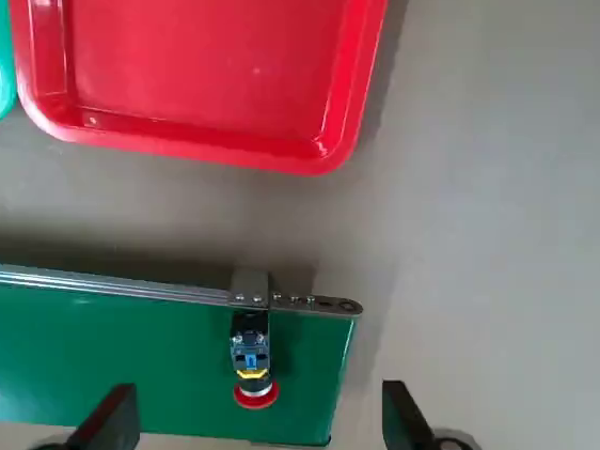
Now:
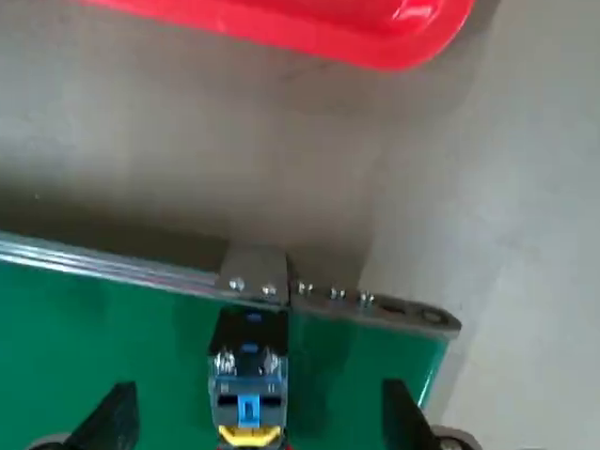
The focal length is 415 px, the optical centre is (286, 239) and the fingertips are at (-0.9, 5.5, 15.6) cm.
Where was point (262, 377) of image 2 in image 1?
[256, 345]
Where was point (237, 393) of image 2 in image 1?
[244, 354]
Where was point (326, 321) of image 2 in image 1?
[288, 314]
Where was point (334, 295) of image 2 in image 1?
[293, 299]
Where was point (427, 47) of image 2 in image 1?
[333, 164]
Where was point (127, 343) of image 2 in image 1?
[181, 332]
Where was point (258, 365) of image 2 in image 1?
[254, 339]
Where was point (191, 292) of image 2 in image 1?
[215, 303]
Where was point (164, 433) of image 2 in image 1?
[206, 378]
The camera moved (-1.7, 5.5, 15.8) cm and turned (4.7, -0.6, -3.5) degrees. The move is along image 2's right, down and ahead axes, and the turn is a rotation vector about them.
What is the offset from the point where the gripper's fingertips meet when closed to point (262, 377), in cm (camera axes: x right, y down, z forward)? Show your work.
Same point in image 1: (256, 345)
Lens distortion: small, but there's too little parallax to triangulate reliably
Estimated depth ≈ 15.4 cm
Right of the camera = (x − centre x) × depth / focal length = (262 − 286) × 15.4 / 415 = -0.9 cm
Down from the camera = (y − centre y) × depth / focal length = (377 − 239) × 15.4 / 415 = 5.1 cm
Offset = (right, down, depth) − fingertips = (-0.9, 5.1, 15.4) − (-0.9, 5.5, 15.6) = (0.0, -0.4, -0.2) cm
Is that point where the fingertips would close? yes
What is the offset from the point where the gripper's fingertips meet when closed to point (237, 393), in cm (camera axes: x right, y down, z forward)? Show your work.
Same point in image 1: (244, 354)
Lens distortion: small
Without the rotation = (244, 354) rotated by (-4.7, 0.6, 3.5) degrees = (239, 389)
Disparity in y = 389 − 393 = -4 px, too small to triangulate
Estimated depth ≈ 15.4 cm
Right of the camera = (x − centre x) × depth / focal length = (237 − 286) × 15.4 / 415 = -1.8 cm
Down from the camera = (y − centre y) × depth / focal length = (393 − 239) × 15.4 / 415 = 5.7 cm
Offset = (right, down, depth) − fingertips = (-1.8, 5.7, 15.4) − (-0.9, 5.5, 15.6) = (-0.9, 0.2, -0.2) cm
Is that point where the fingertips would close? yes
